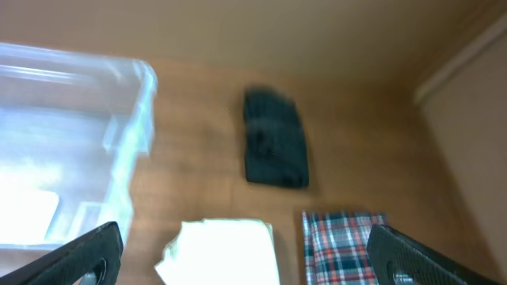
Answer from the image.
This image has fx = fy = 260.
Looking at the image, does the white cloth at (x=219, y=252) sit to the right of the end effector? no
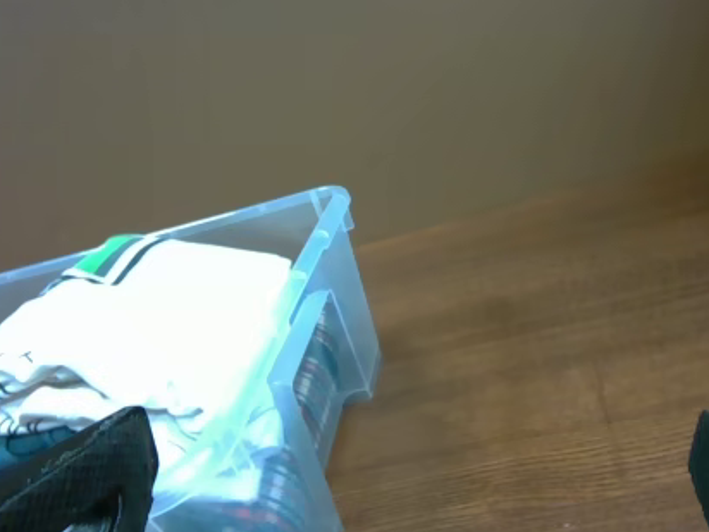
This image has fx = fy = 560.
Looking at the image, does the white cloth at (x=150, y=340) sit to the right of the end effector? no
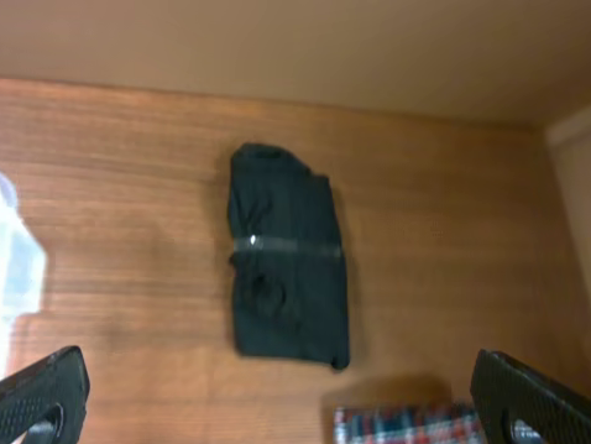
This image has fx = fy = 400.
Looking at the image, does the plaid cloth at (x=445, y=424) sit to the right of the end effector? yes
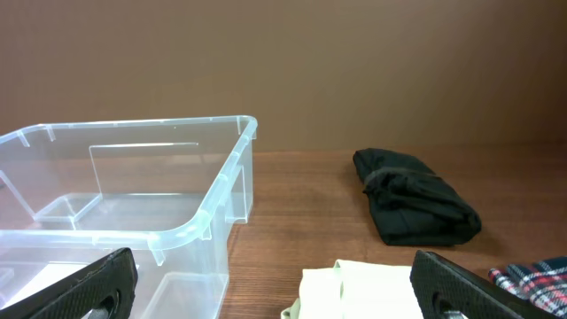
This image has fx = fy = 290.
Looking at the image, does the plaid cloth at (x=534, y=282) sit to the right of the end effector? yes
